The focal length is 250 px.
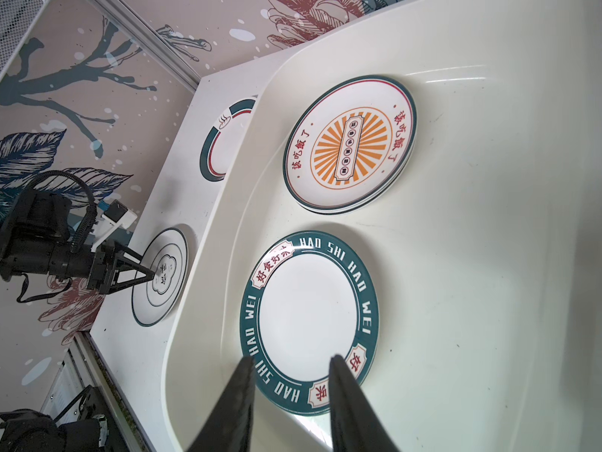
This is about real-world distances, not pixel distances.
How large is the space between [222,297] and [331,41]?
0.340m

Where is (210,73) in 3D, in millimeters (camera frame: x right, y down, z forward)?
(-261, -408, 710)

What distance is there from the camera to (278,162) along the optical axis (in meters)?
0.385

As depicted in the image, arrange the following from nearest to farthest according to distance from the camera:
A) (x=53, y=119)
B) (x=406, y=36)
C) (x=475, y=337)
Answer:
(x=475, y=337), (x=406, y=36), (x=53, y=119)

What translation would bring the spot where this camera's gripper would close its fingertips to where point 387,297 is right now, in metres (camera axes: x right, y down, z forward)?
(0.093, 0.019, 0.170)

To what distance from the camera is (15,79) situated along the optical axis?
19.46 inches

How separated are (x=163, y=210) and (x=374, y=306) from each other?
536 millimetres

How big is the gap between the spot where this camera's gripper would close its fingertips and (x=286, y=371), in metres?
0.220

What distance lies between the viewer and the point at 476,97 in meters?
0.277

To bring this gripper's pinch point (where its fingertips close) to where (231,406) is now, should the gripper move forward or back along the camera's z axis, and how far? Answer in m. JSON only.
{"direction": "back", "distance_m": 0.026}

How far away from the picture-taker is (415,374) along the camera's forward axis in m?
0.233

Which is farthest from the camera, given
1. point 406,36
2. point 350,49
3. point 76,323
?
point 76,323

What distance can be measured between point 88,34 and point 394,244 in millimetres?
795

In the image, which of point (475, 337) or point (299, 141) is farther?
point (299, 141)

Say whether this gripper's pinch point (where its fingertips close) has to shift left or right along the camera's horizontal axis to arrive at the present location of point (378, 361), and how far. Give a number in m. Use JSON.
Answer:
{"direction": "right", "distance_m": 0.080}

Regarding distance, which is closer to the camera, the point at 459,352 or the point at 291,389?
the point at 459,352

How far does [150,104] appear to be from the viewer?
689 mm

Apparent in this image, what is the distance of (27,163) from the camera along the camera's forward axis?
528 millimetres

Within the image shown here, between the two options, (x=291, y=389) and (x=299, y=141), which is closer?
(x=291, y=389)

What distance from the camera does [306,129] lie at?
0.376 m

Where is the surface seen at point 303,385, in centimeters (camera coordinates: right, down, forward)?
(0.2, 15.8, 27.1)

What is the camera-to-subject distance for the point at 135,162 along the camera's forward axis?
685 millimetres

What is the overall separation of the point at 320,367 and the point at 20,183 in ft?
2.345

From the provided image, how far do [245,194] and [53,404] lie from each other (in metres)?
0.717

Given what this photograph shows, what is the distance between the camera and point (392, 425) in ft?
0.756

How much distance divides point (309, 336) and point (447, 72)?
12.53 inches

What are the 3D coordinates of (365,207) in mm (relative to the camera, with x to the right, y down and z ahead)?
(77, -21, 308)
